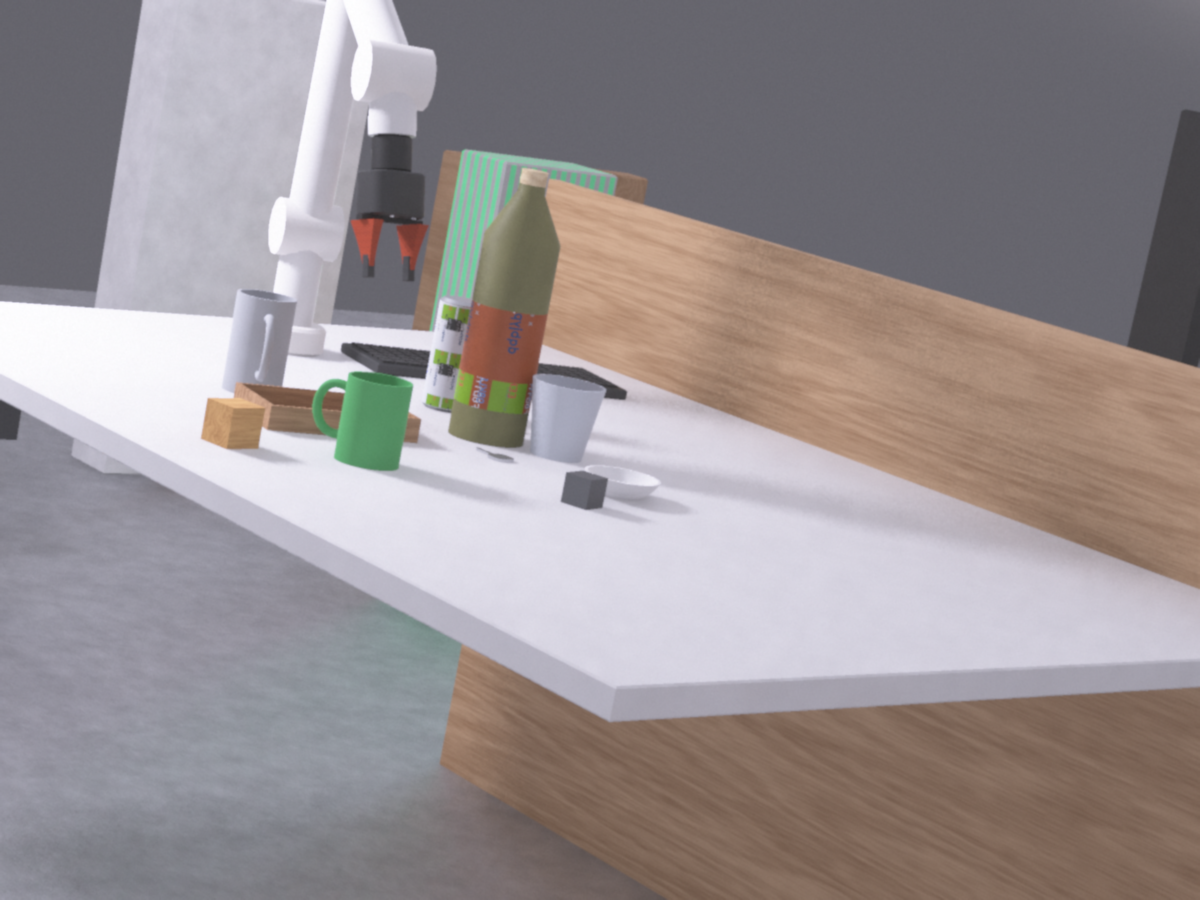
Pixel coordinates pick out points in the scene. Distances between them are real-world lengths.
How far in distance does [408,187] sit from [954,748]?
3.131 ft

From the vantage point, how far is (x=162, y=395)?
112.17 inches

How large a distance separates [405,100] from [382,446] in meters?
0.471

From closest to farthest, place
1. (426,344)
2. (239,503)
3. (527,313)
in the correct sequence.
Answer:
1. (239,503)
2. (527,313)
3. (426,344)

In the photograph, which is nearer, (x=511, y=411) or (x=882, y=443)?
(x=511, y=411)

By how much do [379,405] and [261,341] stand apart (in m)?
0.319

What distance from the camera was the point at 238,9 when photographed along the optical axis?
530.9cm

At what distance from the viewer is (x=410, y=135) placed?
2.944 metres

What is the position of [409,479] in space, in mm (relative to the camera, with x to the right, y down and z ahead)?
(-196, 30, 2662)

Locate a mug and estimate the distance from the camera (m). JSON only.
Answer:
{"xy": [368, 419], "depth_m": 2.662}

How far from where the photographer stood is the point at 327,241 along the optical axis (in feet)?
10.680

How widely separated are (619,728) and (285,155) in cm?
222.0

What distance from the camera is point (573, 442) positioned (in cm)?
290.8

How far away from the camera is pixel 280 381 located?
2.957 metres

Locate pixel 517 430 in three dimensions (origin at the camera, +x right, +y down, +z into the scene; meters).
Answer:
(-0.094, -0.022, 2.938)

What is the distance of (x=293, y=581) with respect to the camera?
15.854 feet

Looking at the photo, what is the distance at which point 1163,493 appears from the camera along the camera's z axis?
2935mm

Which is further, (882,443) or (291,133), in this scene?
(291,133)

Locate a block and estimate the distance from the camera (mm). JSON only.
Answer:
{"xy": [232, 423], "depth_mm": 2631}
